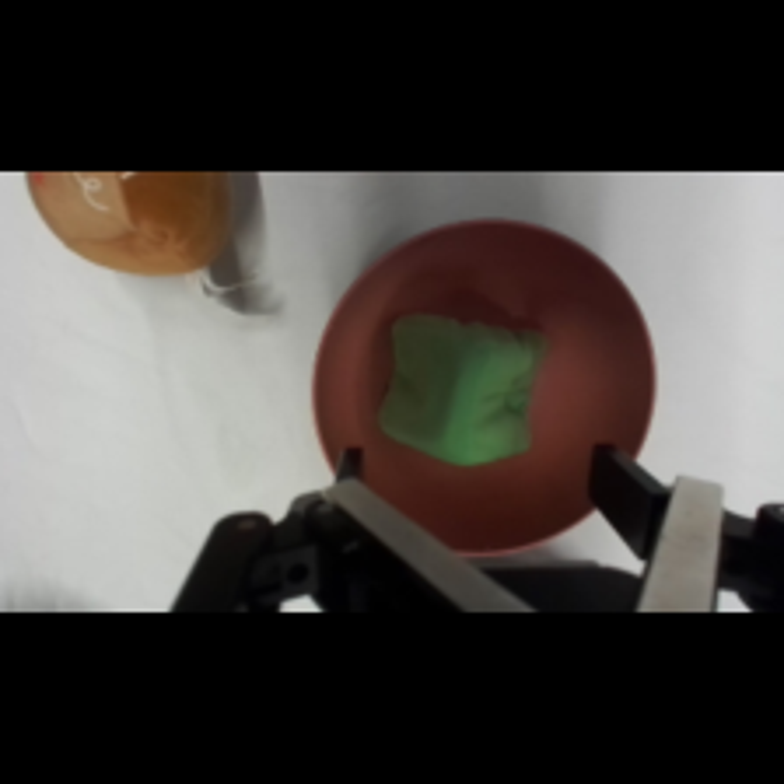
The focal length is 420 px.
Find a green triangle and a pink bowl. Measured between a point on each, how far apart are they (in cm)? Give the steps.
Green triangle: pixel (460, 393), depth ≈ 21.8 cm
Pink bowl: pixel (603, 334), depth ≈ 22.5 cm
Offset in the image plane ≈ 8.4 cm
Depth offset = 22.5 - 21.8 = 0.7 cm
Total distance = √(offset in the image plane² + depth offset²) = √(8.4² + 0.7²) = 8.4 cm
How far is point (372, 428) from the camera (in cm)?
25.5
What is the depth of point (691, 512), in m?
0.096
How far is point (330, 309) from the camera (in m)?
0.262
